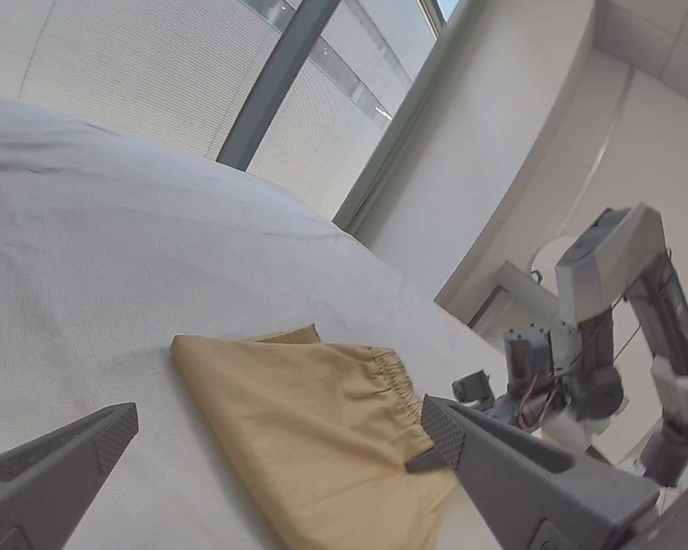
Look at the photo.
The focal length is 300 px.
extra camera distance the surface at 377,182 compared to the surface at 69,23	1.53 m
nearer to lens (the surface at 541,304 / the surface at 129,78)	The surface at 129,78
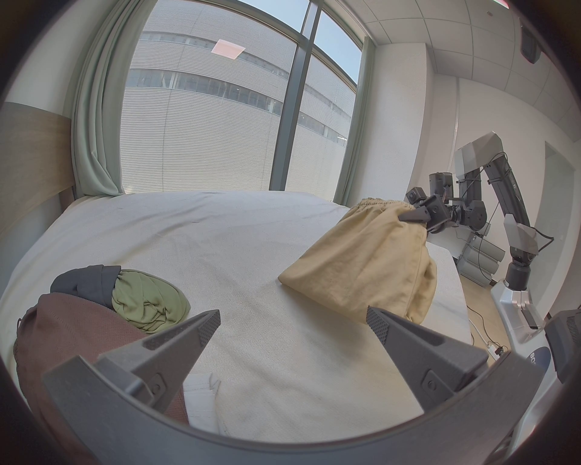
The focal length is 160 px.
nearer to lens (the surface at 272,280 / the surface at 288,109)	The surface at 272,280
